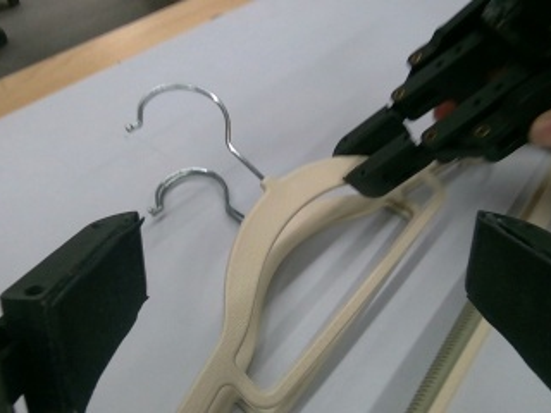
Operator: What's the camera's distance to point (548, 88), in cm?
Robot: 14.9 centimeters
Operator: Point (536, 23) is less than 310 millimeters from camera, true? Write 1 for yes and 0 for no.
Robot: 1
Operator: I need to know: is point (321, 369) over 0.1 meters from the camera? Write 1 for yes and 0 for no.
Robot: 1
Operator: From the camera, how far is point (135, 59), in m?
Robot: 0.358 meters
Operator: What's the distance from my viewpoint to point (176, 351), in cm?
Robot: 19.5 centimeters
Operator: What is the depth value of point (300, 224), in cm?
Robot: 23.8 centimeters
